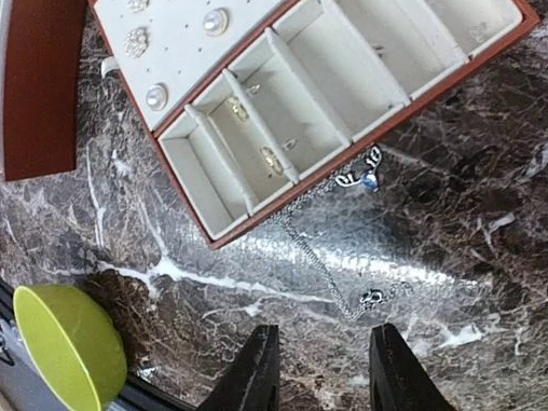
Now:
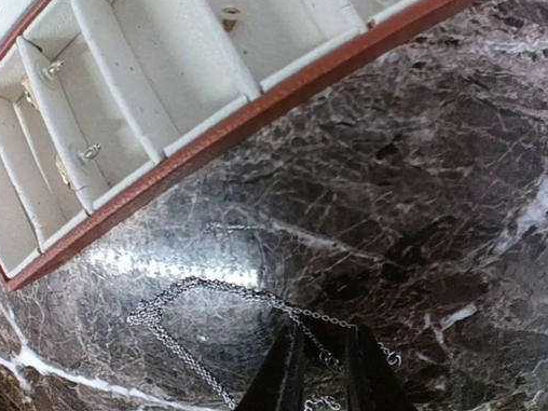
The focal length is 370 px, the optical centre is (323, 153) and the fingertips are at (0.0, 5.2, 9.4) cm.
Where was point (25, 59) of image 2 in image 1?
[233, 85]
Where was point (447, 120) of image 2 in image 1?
[491, 81]
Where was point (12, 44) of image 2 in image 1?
[218, 74]
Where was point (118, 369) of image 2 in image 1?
[247, 266]
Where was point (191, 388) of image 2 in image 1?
[304, 278]
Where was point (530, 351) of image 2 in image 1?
out of view
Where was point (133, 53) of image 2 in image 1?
[311, 77]
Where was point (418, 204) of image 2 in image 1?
[473, 136]
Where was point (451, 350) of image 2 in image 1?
[496, 250]
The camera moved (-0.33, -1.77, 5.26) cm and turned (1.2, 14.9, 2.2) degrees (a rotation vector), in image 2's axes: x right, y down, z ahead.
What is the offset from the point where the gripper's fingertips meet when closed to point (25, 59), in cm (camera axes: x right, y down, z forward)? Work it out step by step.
In image 1: (233, 85)
Lens distortion: too large to triangulate
Depth by eye: about 7.4 cm
Right of the camera: about -7.9 cm
Down from the camera: about -2.5 cm
Offset = (right, down, depth) - fingertips = (-7.9, -2.5, 7.4) - (0.0, 5.2, 9.4) = (-7.9, -7.7, -2.0) cm
Between the fingers? no
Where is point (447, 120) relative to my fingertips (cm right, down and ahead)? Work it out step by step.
In image 1: (491, 81)
Lens distortion: too large to triangulate
Depth by eye: about 8.8 cm
Right of the camera = (x - centre x) * depth / focal length = (447 - 323) * 8.8 / 370 = 2.9 cm
Down from the camera = (y - centre y) * depth / focal length = (120 - 153) * 8.8 / 370 = -0.8 cm
Offset = (right, down, depth) - fingertips = (2.9, -0.8, 8.8) - (0.0, 5.2, 9.4) = (2.9, -6.0, -0.6) cm
Between the fingers? no
